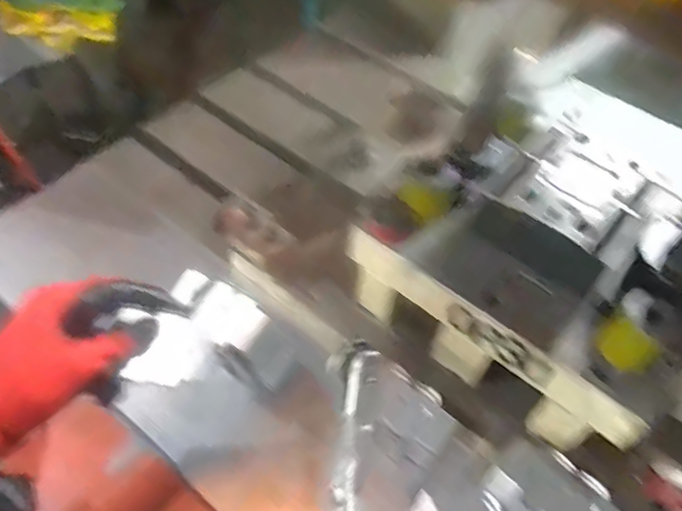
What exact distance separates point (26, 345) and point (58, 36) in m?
1.571

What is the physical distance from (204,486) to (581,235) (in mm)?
385

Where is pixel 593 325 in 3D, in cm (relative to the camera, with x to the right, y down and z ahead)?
(21.0, 6.0, 47.2)

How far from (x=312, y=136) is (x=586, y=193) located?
37.2cm

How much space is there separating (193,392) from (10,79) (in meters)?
1.482

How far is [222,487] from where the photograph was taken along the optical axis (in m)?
0.482

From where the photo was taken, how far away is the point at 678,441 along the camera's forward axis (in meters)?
0.516

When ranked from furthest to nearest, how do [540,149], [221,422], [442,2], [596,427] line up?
[442,2]
[221,422]
[540,149]
[596,427]

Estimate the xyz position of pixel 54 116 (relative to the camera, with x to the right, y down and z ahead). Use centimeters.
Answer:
(-87.9, -42.2, 176.2)

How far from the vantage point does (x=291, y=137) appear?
748mm

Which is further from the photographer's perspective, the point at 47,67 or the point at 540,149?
the point at 47,67

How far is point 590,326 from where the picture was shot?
0.473 metres

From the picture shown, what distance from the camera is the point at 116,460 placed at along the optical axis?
482mm

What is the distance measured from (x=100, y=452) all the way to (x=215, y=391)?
135 millimetres

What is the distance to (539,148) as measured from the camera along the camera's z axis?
0.528m

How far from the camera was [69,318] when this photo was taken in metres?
0.355

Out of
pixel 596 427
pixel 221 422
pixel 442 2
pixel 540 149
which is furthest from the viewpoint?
pixel 442 2

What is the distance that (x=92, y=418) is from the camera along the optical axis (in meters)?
0.487

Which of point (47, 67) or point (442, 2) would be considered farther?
point (47, 67)

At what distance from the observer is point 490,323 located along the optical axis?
47.7 cm

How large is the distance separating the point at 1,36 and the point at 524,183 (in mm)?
1648

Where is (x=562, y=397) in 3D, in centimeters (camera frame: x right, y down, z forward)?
(18.6, 12.0, 47.2)

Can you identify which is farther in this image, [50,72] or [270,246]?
[50,72]
